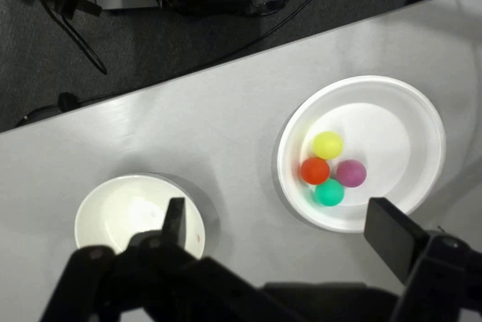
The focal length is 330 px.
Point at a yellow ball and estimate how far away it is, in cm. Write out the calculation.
Location: (328, 145)
Edges: (327, 131), (327, 160)
Apparent size = 160 - 131 = 29 px
Actual size ≈ 3.9 cm
Depth = focal length × actual size / apparent size = 330 × 3.9 / 29 = 44.4 cm
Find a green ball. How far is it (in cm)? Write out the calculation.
Location: (329, 192)
Edges: (316, 201), (342, 186)
Apparent size = √((342 - 316)² + (201 - 186)²) = 30 px
Actual size ≈ 4.0 cm
Depth = focal length × actual size / apparent size = 330 × 4.0 / 30 = 44.0 cm
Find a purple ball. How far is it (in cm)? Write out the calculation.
Location: (352, 173)
Edges: (351, 159), (351, 187)
Apparent size = 187 - 159 = 28 px
Actual size ≈ 3.8 cm
Depth = focal length × actual size / apparent size = 330 × 3.8 / 28 = 44.8 cm
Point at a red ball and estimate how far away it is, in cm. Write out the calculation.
Location: (315, 171)
Edges: (304, 181), (325, 160)
Apparent size = √((325 - 304)² + (181 - 160)²) = 30 px
Actual size ≈ 3.9 cm
Depth = focal length × actual size / apparent size = 330 × 3.9 / 30 = 42.9 cm
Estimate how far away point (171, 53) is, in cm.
118.4
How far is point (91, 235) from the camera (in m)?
0.480
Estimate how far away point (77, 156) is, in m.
0.503
